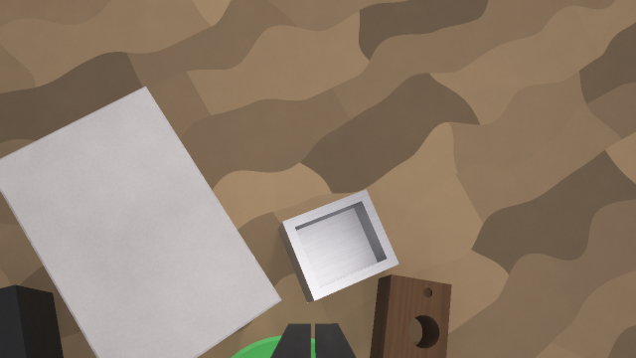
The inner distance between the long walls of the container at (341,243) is 51 mm.
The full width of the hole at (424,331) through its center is 25 mm.
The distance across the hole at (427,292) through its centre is 8 mm.
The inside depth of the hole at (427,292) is 4 mm.
